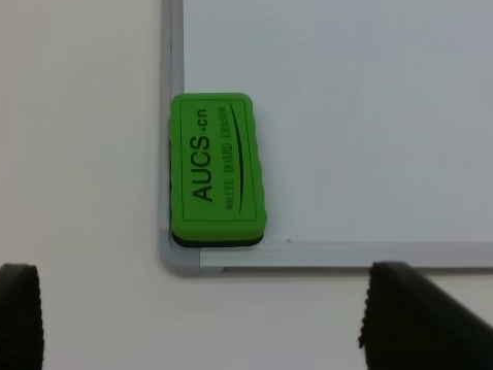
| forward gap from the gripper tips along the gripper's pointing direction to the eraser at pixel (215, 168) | 26.9 cm |
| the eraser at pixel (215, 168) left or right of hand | right |
